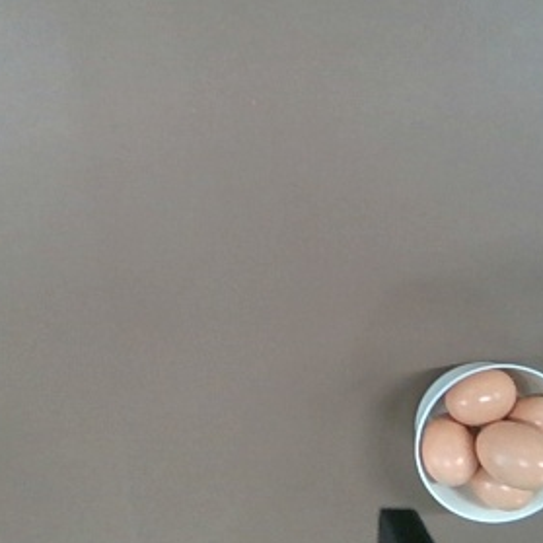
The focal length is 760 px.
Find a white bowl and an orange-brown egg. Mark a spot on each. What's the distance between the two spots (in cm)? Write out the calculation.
White bowl: pixel (456, 499), depth ≈ 54.3 cm
Orange-brown egg: pixel (448, 452), depth ≈ 52.9 cm
Offset across the image ≈ 3.9 cm
Depth offset = 54.3 - 52.9 = 1.4 cm
Distance = √(offset across the image² + depth offset²) = √(3.9² + 1.4²) = 4.1 cm
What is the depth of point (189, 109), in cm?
54.3
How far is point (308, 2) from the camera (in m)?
0.53
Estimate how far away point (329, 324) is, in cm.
56.6
